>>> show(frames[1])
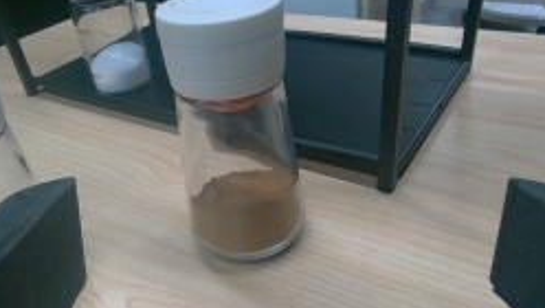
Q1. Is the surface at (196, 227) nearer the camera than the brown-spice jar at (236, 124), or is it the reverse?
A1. The brown-spice jar at (236, 124)

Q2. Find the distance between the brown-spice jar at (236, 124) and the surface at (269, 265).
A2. Roughly 9.1 centimetres

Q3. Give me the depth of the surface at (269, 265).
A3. Roughly 27.7 centimetres

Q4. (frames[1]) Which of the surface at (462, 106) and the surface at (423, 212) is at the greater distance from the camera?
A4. The surface at (462, 106)

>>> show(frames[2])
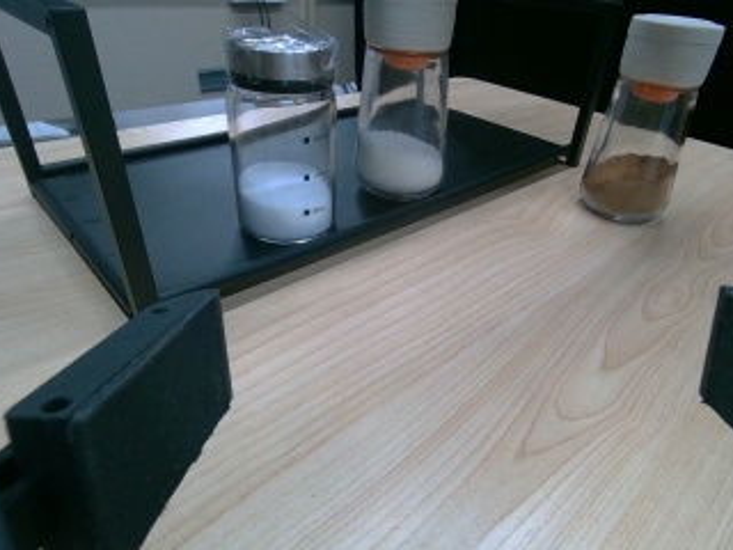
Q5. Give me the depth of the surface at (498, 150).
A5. Roughly 46.8 centimetres

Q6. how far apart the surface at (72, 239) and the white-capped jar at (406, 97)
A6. Roughly 22.9 centimetres

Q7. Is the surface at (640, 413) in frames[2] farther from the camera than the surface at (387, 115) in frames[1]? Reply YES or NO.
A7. NO

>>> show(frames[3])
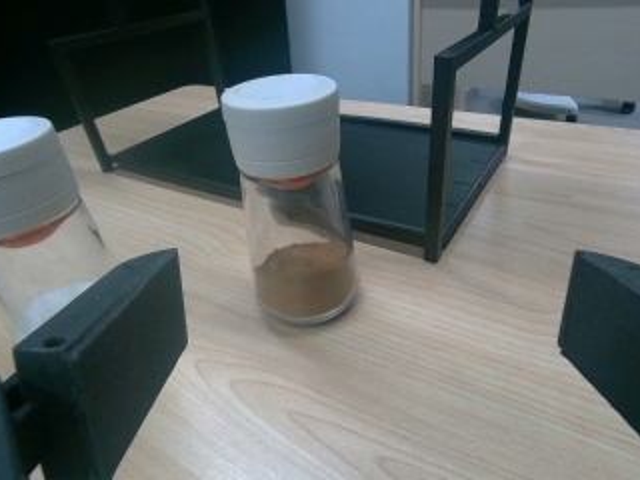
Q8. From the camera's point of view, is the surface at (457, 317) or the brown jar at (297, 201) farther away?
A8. The surface at (457, 317)

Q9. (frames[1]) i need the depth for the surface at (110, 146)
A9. Roughly 41.3 centimetres

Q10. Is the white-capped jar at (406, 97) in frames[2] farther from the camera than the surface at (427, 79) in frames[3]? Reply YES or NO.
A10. NO

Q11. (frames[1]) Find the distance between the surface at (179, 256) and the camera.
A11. Roughly 29.0 centimetres

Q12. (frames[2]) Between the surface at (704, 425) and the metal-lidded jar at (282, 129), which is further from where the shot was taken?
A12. The metal-lidded jar at (282, 129)

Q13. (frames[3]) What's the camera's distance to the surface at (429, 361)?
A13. Roughly 24.9 centimetres

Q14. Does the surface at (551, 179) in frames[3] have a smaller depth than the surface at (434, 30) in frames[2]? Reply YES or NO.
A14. NO

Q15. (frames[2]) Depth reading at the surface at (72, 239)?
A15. Roughly 31.6 centimetres

